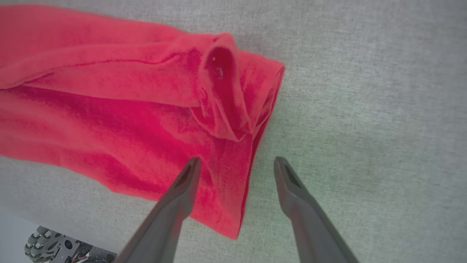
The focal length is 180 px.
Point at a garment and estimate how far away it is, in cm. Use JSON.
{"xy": [133, 96], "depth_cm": 11.5}
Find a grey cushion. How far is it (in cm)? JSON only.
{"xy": [367, 130], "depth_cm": 11.4}
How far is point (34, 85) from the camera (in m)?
0.127
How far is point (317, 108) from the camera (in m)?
0.116
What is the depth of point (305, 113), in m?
0.118
